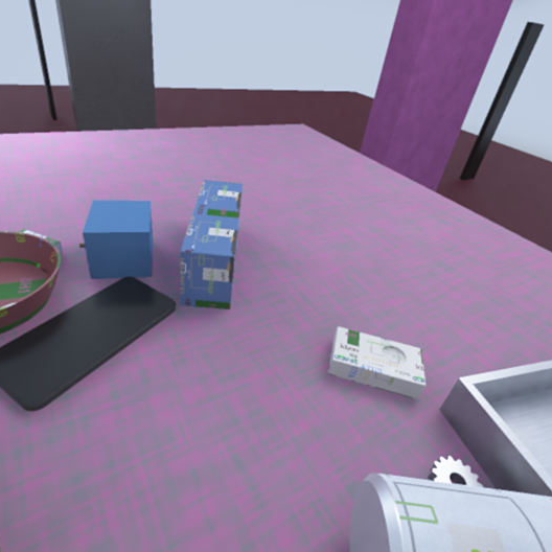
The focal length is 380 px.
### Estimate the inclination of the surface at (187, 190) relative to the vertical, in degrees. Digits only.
90

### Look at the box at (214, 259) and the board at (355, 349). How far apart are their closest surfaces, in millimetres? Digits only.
105

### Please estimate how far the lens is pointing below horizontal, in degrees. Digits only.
36

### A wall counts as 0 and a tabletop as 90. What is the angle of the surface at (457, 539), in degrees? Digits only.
86

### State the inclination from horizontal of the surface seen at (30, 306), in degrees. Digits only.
68

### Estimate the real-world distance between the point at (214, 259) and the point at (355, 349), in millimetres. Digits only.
148

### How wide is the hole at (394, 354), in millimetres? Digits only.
21

